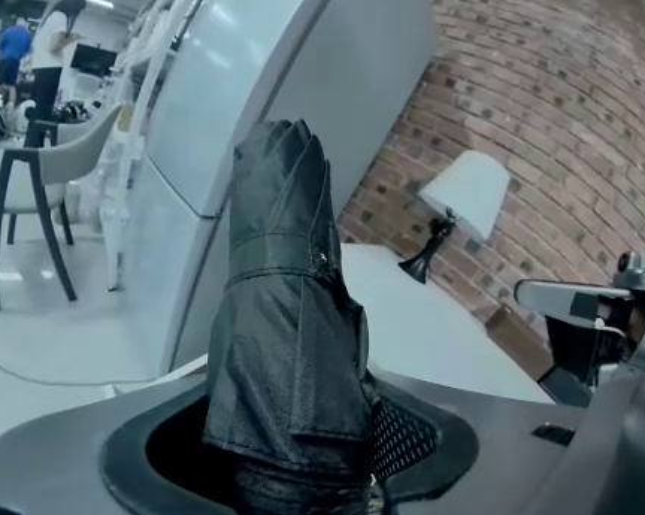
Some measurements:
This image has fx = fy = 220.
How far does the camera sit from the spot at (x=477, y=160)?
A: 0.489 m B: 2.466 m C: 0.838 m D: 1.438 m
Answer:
A
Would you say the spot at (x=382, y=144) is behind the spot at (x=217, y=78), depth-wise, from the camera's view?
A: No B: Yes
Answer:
B
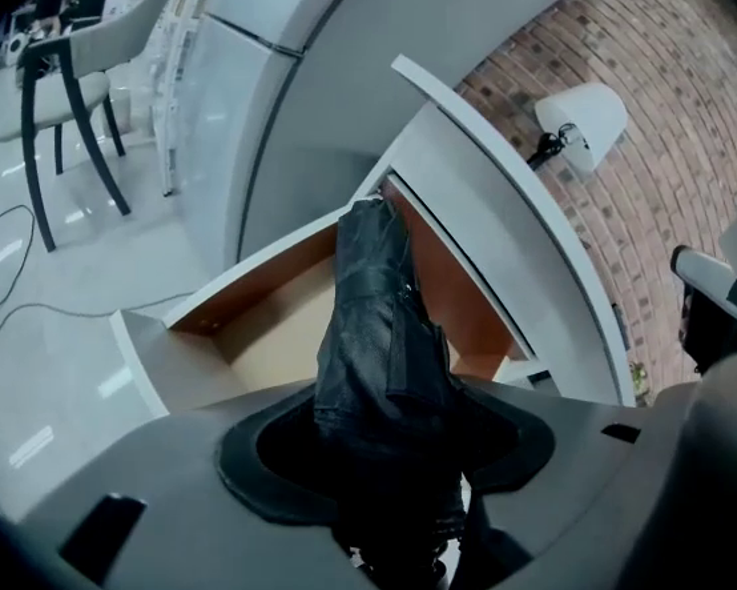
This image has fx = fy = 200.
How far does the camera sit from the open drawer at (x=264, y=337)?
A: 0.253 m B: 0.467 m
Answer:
A
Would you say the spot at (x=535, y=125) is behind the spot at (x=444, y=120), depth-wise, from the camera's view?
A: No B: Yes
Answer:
B
